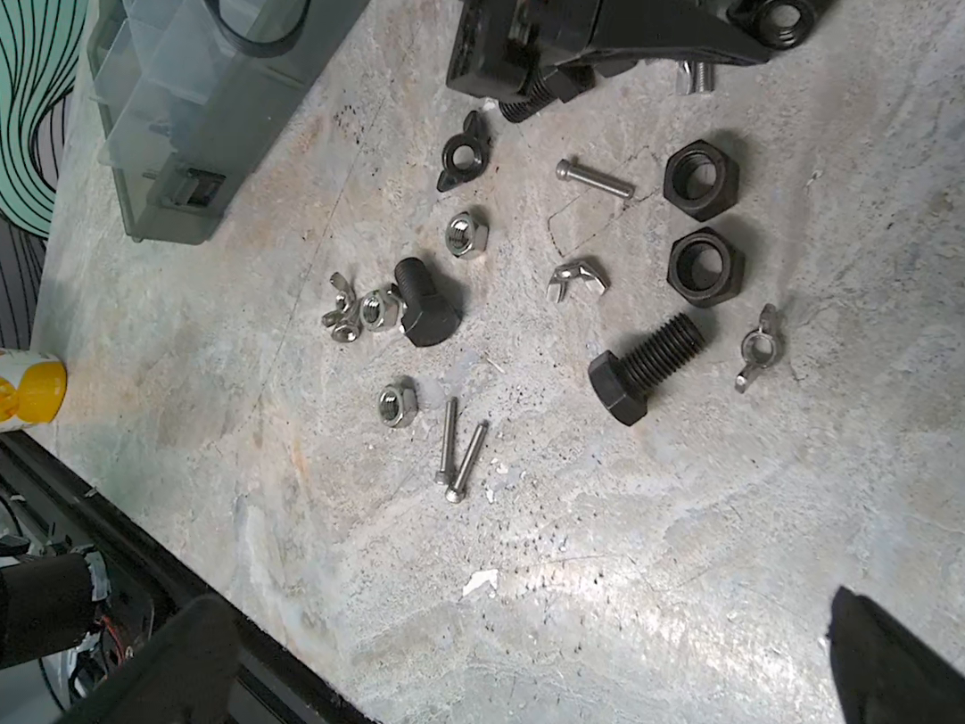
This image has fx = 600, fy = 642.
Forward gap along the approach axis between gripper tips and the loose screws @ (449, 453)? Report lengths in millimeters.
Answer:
155 mm
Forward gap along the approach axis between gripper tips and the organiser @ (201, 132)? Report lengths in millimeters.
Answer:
309 mm
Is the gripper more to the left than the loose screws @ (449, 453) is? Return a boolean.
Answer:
False
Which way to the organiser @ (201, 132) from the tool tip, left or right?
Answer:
Left
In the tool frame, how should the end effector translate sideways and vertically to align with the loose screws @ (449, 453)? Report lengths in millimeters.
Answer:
Left 31 mm, down 99 mm
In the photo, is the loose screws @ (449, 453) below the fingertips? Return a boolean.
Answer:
False
